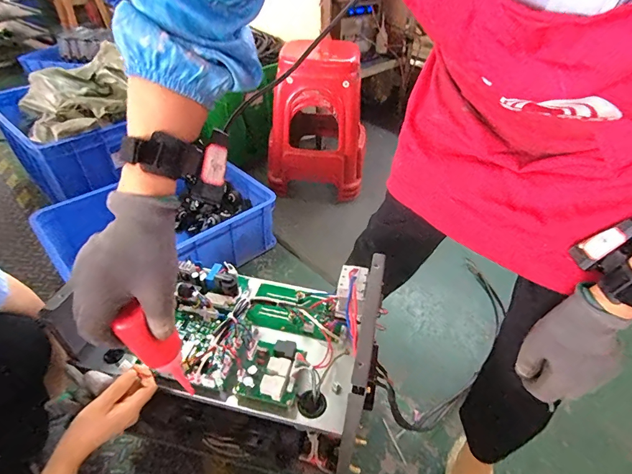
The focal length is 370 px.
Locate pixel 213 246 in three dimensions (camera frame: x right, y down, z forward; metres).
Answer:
(-0.297, 0.029, 1.083)

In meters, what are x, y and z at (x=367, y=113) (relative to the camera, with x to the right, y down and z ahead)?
(0.269, -0.637, 1.926)

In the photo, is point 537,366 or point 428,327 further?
point 428,327

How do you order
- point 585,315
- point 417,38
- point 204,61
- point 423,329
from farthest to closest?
point 417,38 > point 423,329 > point 585,315 > point 204,61

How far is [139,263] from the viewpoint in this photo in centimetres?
31.7

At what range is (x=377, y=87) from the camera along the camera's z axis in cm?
191.4

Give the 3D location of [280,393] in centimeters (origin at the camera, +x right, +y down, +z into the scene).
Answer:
(-5.0, 22.3, 53.1)

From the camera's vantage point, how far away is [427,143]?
21.69 inches

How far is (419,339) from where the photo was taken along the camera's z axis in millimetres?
1018

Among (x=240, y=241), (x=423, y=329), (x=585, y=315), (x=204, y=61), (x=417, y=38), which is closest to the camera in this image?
(x=204, y=61)

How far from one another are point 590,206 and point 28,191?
1.805 metres

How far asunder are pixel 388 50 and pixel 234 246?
1385 millimetres

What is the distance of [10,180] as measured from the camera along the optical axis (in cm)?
154.1

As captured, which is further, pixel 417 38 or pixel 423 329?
pixel 417 38

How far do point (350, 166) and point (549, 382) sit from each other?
111.0cm

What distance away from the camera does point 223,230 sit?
1.093 meters

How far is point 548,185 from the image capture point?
44.7 centimetres

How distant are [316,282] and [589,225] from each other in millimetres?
865

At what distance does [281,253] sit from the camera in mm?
1268

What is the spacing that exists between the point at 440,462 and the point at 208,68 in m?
0.841

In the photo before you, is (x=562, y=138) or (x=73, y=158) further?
(x=73, y=158)

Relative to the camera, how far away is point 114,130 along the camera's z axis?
3.880ft

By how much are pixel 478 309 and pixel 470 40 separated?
94.8 cm
